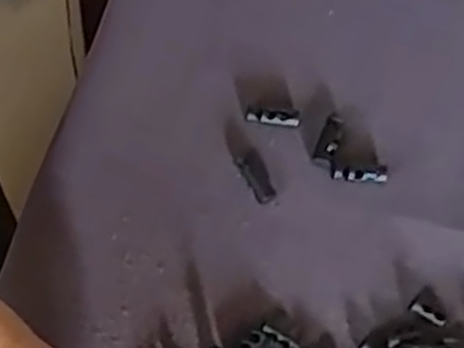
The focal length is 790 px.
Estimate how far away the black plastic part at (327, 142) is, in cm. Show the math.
Edge pixels: (338, 116), (320, 162)
Real size ≈ 2.3 cm
Apparent size = √((338 − 320)² + (162 − 116)²) = 49 px
Distance from the camera = focal length × real size / apparent size = 790 × 2.3 / 49 = 37.1 cm
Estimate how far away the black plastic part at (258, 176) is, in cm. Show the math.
Edge pixels: (244, 153), (271, 201)
Real size ≈ 2.5 cm
Apparent size = √((271 − 244)² + (201 − 153)²) = 55 px
Distance from the camera = focal length × real size / apparent size = 790 × 2.5 / 55 = 35.9 cm
